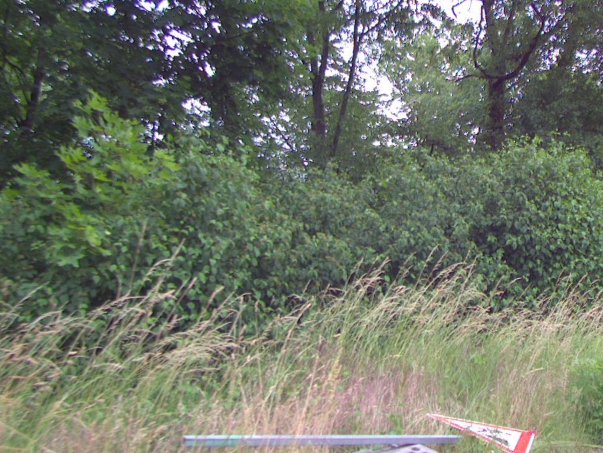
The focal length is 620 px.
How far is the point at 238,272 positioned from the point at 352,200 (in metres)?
2.07

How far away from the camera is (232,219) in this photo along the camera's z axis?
4.80m

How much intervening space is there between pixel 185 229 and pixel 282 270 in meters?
0.99

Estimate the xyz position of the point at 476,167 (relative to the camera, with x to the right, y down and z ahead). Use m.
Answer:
(2.02, -0.66, 7.02)

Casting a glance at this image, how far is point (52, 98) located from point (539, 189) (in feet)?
17.7

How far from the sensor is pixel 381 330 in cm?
493

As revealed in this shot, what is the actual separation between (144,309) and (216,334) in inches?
20.9

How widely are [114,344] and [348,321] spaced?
2.11 metres

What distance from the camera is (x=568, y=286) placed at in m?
6.76

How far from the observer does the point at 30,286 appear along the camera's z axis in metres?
4.38

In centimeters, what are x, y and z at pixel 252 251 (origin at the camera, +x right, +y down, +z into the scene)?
(-36, 19, 490)

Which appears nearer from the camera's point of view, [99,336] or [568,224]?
[99,336]

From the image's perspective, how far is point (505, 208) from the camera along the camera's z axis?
257 inches

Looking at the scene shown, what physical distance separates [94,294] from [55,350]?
422 mm

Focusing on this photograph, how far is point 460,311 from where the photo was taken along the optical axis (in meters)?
6.07

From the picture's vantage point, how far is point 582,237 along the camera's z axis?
6.91m

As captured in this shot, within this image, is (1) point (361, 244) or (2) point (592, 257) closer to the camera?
(1) point (361, 244)

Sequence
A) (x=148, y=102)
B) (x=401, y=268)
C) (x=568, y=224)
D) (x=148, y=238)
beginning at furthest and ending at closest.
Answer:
(x=148, y=102)
(x=568, y=224)
(x=401, y=268)
(x=148, y=238)

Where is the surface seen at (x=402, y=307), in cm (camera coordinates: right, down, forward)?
(84, 65, 506)

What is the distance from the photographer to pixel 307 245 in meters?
6.06

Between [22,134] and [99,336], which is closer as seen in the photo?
[99,336]

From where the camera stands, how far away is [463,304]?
6.06 metres

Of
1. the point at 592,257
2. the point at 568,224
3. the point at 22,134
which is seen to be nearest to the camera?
the point at 568,224
